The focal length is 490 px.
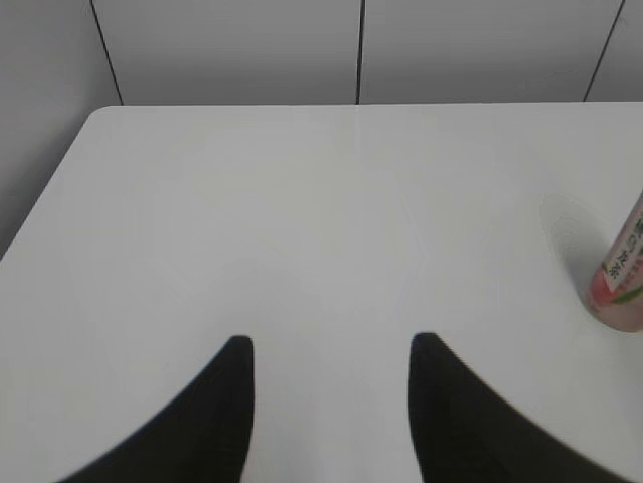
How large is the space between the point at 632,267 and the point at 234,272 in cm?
35.2

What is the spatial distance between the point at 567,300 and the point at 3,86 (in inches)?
24.57

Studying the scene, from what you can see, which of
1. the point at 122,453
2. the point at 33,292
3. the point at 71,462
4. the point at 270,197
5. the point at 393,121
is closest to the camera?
the point at 122,453

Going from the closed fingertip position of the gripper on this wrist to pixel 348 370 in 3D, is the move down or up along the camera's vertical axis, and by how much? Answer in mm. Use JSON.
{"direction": "down", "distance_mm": 86}

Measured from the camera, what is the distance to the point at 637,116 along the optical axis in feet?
2.38

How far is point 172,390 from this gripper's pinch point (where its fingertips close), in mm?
317

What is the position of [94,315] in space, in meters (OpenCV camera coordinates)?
(-0.205, 0.082, 0.451)

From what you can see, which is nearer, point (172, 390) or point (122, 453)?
point (122, 453)

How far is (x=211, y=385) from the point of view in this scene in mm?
93

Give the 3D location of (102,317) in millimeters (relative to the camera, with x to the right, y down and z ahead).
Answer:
(-197, 83, 449)

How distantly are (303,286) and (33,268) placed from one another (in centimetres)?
26.8

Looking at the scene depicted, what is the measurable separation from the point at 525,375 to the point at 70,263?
0.44m

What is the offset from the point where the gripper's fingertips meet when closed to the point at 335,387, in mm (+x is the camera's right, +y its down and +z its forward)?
(8, 96, 280)

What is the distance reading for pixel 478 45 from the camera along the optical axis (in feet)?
2.52

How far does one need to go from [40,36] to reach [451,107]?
550mm

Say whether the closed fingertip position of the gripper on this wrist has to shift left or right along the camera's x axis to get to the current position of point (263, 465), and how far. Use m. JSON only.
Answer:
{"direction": "left", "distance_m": 0.044}

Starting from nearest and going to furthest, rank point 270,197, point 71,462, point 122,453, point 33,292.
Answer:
point 122,453 → point 71,462 → point 33,292 → point 270,197

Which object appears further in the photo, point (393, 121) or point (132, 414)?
point (393, 121)

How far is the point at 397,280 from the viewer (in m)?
0.48

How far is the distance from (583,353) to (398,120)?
15.68 inches

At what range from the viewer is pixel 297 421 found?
1.244 ft

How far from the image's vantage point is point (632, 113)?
73.1 cm

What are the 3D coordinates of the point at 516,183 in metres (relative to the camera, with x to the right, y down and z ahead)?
(0.236, -0.050, 0.601)

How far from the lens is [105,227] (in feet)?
1.76

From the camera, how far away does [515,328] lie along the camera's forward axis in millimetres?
445

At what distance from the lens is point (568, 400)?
395 millimetres

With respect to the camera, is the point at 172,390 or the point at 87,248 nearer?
the point at 172,390
